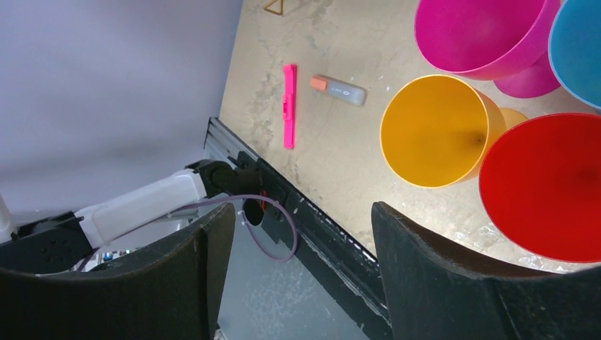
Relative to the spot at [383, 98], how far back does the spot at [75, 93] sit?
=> 0.198 m
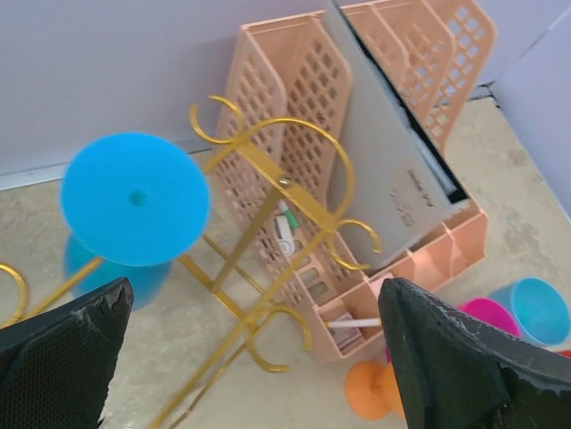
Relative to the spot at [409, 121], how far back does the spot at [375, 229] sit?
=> 0.119 m
